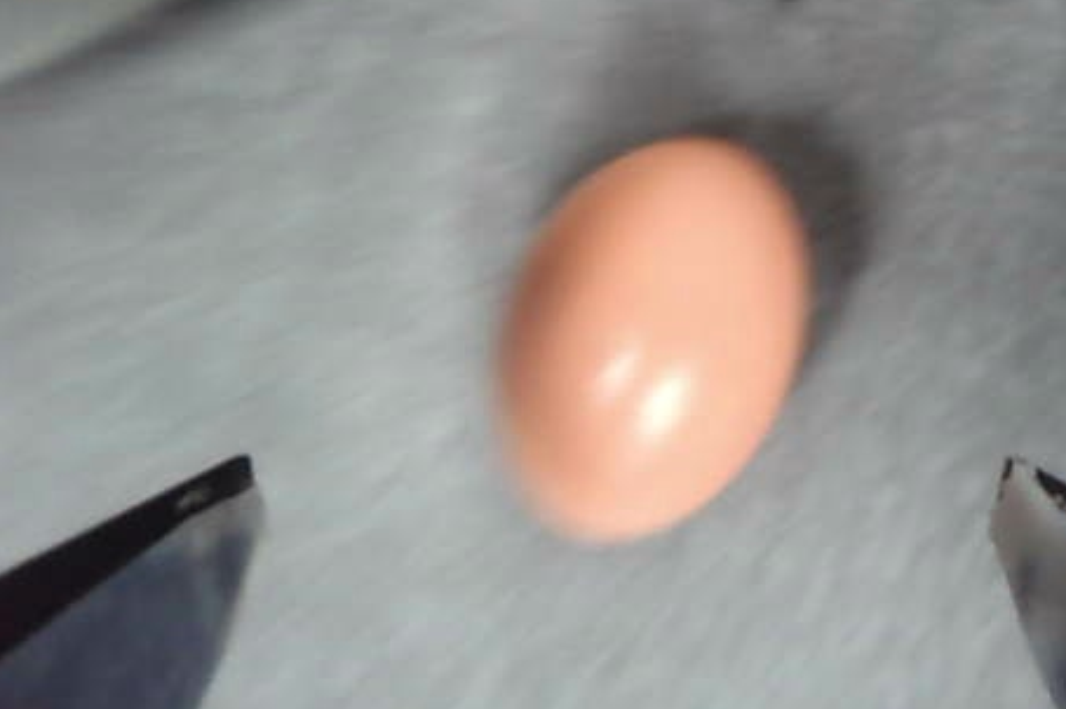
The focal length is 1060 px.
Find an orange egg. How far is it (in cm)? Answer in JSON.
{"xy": [653, 332], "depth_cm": 14.2}
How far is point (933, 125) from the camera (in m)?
0.172
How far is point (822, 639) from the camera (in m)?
0.176
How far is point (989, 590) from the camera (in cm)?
17.2
